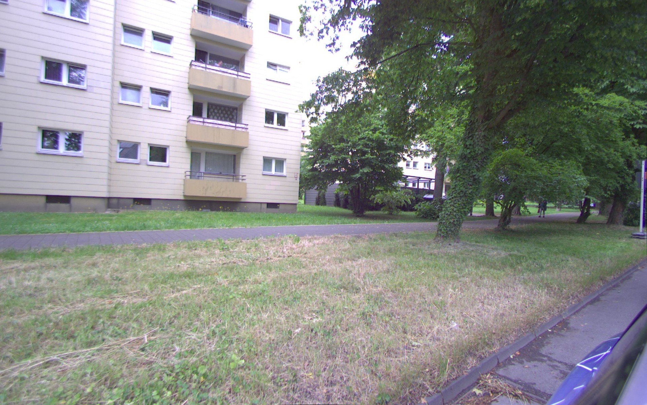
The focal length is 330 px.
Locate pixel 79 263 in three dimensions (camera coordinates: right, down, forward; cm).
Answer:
(-353, 91, 492)

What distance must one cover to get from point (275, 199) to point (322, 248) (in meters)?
12.5

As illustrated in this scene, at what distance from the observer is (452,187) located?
27.9 ft

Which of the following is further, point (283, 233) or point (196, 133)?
point (196, 133)

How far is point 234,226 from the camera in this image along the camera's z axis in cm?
1099

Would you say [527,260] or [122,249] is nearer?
[122,249]

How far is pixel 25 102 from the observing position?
12772mm

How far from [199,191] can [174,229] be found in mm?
7265

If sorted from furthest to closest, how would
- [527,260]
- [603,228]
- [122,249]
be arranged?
[603,228], [527,260], [122,249]

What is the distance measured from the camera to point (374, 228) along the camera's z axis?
39.5ft

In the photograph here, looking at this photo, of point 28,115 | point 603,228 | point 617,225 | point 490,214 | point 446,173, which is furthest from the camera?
point 490,214

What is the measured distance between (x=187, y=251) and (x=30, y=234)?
4.73m

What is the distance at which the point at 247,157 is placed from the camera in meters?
18.6

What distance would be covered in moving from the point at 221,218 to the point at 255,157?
570 centimetres

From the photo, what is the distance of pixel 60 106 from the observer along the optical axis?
13.3m

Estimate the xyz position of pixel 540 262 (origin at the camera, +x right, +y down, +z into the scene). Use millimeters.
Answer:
(4467, 1238, 6751)

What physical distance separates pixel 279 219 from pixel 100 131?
823cm

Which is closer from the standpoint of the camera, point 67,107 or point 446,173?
point 446,173

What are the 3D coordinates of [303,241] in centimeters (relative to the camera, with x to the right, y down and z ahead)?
(-39, 101, 817)

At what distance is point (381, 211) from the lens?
928 inches

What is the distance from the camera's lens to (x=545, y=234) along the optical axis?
1271 cm

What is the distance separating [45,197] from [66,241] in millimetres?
8785

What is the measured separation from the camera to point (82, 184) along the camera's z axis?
13697 mm
